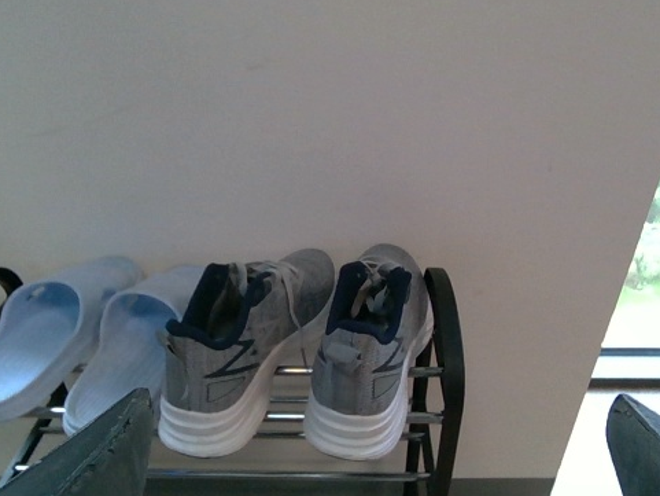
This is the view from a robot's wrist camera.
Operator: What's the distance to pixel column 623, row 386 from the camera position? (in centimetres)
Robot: Roughly 124.9 centimetres.
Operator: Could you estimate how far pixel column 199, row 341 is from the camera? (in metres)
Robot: Roughly 0.387 metres.
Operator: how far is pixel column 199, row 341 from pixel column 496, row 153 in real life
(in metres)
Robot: Roughly 0.363 metres.
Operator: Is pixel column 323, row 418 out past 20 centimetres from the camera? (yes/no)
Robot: Yes.
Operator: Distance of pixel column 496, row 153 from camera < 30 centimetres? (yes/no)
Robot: No.
